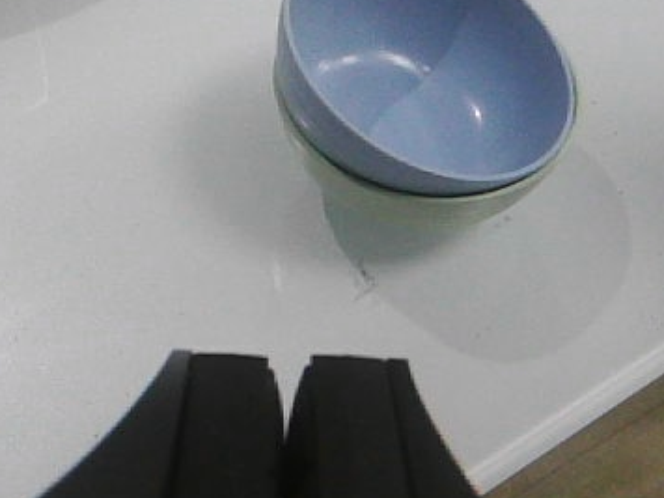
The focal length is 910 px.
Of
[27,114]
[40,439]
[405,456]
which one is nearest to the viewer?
[405,456]

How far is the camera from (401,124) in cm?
43.0

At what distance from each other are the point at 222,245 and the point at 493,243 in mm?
123

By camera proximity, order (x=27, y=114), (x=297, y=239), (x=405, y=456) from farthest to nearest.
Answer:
(x=27, y=114), (x=297, y=239), (x=405, y=456)

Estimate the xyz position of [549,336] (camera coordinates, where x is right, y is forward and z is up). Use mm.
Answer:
(92, 397, -37)

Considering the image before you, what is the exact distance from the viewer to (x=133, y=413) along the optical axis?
99mm

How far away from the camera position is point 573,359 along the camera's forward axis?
0.392 meters

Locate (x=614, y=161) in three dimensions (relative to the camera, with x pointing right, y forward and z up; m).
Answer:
(0.137, 0.452, 0.043)

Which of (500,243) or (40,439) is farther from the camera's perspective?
(500,243)

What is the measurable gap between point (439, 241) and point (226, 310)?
102mm

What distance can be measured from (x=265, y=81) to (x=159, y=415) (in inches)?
15.01

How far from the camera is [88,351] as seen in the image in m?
0.378

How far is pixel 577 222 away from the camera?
0.430m

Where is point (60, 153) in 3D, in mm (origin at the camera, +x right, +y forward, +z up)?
(-130, 433, 46)

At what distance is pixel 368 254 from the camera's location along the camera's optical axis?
41.3cm

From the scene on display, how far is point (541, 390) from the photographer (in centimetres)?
38.3

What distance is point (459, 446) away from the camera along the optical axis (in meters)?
0.368

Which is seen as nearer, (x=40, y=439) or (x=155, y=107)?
(x=40, y=439)

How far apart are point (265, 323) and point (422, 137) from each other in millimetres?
117

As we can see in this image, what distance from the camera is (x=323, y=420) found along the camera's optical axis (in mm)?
101

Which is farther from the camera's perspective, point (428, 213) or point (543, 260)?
point (543, 260)
